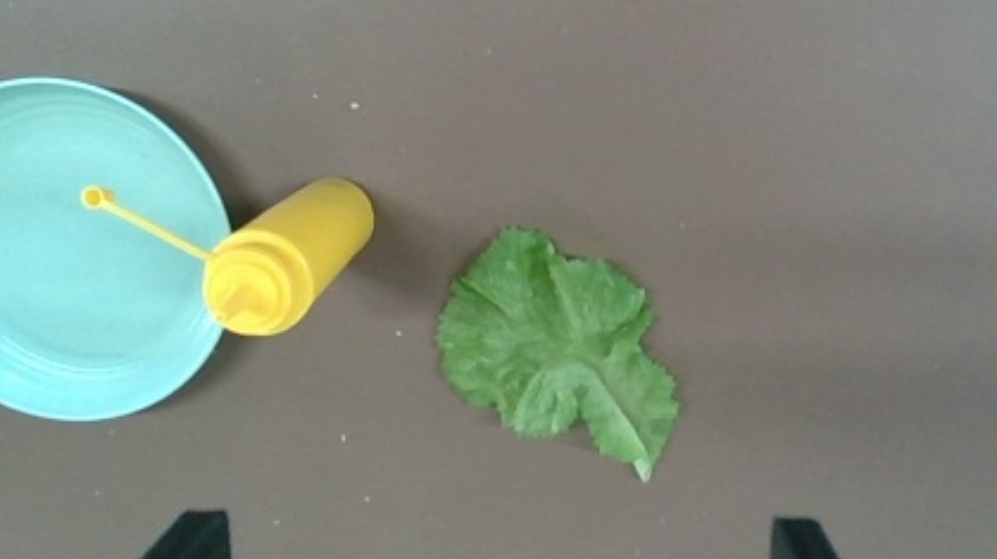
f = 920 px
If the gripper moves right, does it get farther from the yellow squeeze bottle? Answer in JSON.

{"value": true}

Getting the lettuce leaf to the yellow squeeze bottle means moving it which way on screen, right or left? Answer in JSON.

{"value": "left"}

